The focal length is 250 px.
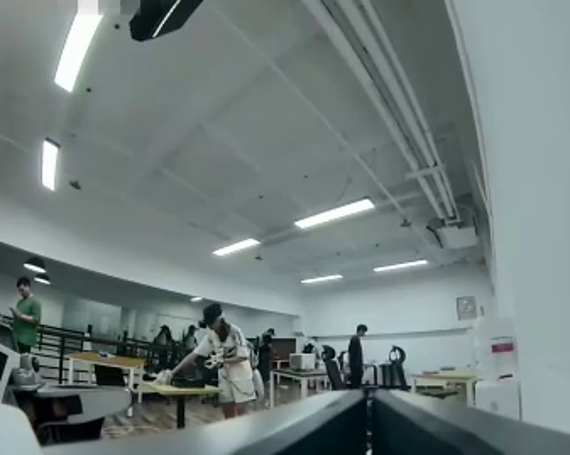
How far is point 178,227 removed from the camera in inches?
212.15

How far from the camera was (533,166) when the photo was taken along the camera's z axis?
35.8 centimetres

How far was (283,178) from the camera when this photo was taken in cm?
383.4

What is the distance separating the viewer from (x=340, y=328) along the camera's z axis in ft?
17.298

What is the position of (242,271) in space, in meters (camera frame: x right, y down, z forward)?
(-0.972, 0.972, 5.935)

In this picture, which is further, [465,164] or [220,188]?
[220,188]

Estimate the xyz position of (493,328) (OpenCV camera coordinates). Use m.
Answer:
(1.261, 0.617, 1.147)

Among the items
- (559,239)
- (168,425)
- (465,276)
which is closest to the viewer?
(559,239)

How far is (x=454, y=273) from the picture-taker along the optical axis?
4272mm

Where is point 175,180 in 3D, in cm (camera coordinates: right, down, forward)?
(-173.8, -75.3, 419.3)

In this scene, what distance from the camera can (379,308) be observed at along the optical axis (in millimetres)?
4919

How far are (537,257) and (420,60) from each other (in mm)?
2255

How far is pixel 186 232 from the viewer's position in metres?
5.484

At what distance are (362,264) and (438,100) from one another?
3.702 m

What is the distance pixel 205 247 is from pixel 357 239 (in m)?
3.201

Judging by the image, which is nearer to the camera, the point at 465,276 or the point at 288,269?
the point at 465,276

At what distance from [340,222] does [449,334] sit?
10.152ft

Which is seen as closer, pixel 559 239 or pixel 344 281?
pixel 559 239

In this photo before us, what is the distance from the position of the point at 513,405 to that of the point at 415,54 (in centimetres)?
283.4

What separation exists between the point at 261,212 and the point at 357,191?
5.807 ft

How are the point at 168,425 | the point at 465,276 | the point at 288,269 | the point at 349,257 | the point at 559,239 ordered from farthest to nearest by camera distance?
the point at 288,269 → the point at 349,257 → the point at 465,276 → the point at 168,425 → the point at 559,239

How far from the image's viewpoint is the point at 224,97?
9.256 ft

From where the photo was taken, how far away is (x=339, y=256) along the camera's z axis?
5.613 m
